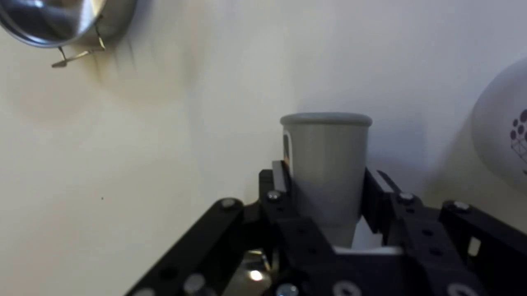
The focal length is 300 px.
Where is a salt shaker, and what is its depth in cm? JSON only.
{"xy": [327, 164], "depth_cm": 14.7}
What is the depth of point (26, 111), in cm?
25.0
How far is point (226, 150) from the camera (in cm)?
21.7
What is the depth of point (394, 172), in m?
0.20
